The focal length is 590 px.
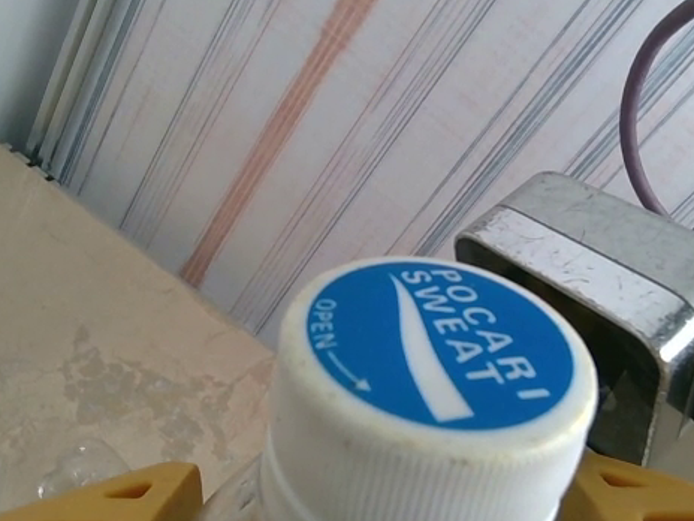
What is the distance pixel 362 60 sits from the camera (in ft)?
2.110

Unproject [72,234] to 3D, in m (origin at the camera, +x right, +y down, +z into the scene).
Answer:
(-0.318, -0.030, 0.684)

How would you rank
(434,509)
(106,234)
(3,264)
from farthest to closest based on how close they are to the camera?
(106,234) → (3,264) → (434,509)

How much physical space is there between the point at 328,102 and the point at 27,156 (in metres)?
0.430

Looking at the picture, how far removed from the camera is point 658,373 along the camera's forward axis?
8.1 centimetres

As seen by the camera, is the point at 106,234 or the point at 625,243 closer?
the point at 625,243

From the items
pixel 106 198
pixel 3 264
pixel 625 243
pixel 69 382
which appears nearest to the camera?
pixel 625 243

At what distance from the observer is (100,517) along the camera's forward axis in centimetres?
7.2

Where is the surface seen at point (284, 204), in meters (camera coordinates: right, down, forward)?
(-0.076, -0.070, 0.730)

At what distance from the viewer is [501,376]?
0.064 meters

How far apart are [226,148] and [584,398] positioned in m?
0.704

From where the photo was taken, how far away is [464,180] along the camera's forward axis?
0.656 metres

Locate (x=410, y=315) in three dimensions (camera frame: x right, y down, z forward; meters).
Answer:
(0.008, 0.007, 0.072)

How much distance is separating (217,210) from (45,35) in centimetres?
30.3

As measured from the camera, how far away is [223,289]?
0.800 m

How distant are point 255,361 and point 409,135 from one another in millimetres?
319

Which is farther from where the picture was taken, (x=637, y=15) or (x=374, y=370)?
(x=637, y=15)

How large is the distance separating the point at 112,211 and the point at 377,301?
806mm

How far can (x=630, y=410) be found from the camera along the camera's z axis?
0.305 ft

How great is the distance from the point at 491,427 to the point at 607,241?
4.8cm

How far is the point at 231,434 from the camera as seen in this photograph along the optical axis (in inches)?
23.54

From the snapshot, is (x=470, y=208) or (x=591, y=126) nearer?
(x=591, y=126)

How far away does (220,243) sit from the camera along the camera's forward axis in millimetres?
777
